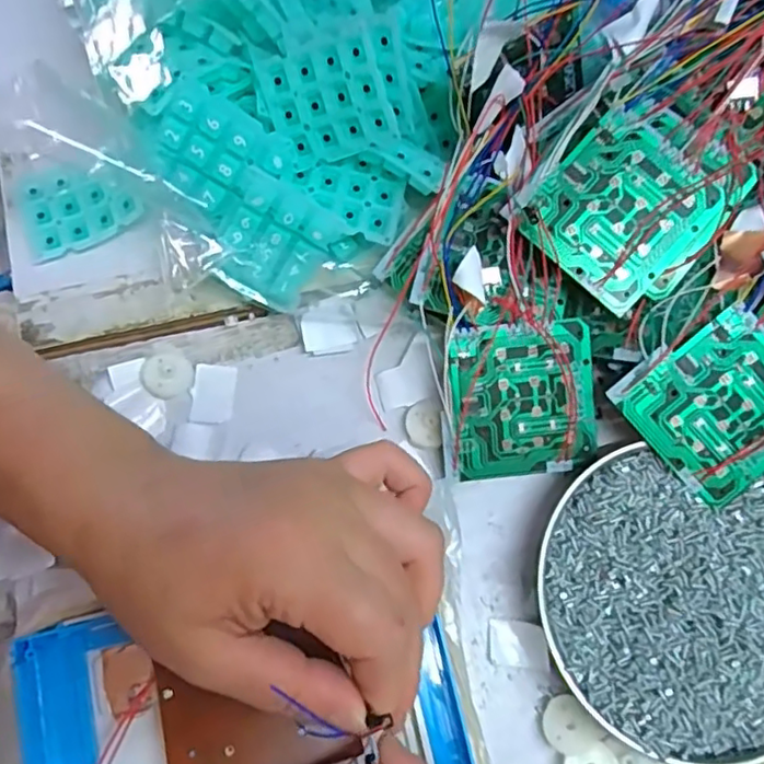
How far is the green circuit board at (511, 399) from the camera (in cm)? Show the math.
Edge pixels: (521, 323), (521, 475)
Physical size ≈ 7.2 cm
Size in pixels = 475 - 323 = 152 px
Focal length ≈ 670 px
Depth = focal length · physical size / size in pixels = 670 · 7.2 / 152 = 31.7 cm
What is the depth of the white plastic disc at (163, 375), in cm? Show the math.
Edge pixels: (139, 375), (193, 375)
Physical size ≈ 2.6 cm
Size in pixels = 193 - 139 = 54 px
Depth = focal length · physical size / size in pixels = 670 · 2.6 / 54 = 32.3 cm
